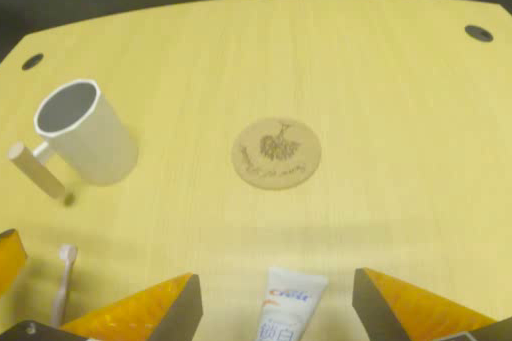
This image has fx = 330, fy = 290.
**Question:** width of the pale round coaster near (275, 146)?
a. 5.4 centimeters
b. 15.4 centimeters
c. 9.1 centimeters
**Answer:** c.

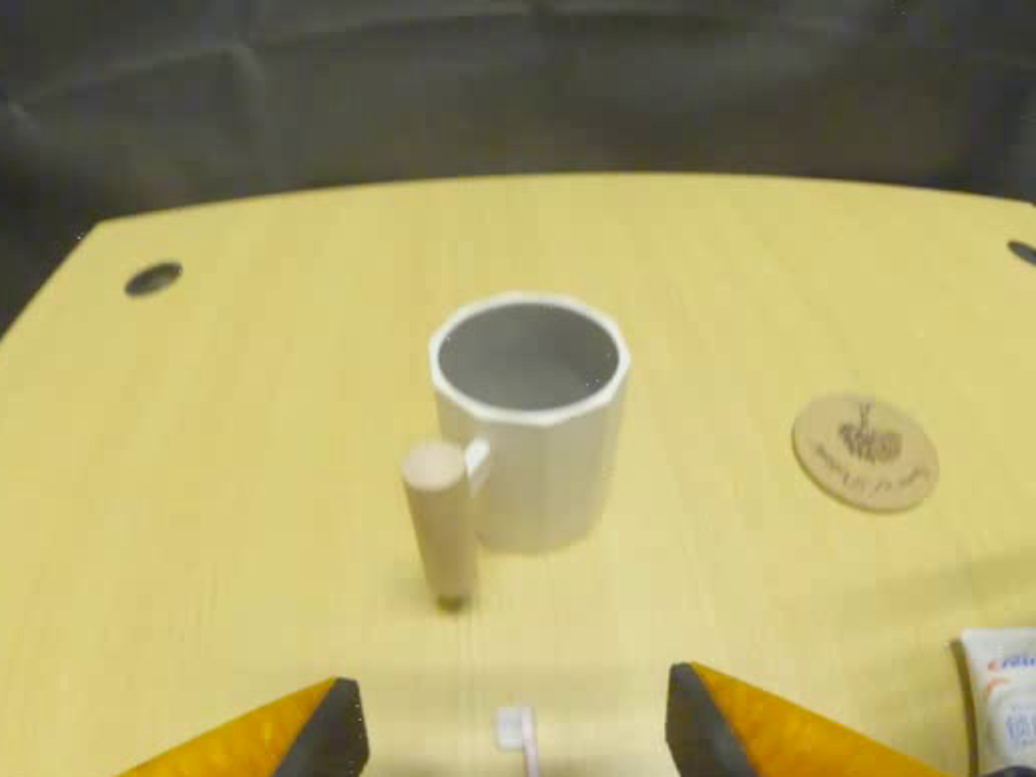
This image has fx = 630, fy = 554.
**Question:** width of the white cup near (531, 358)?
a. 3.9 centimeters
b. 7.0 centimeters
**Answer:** b.

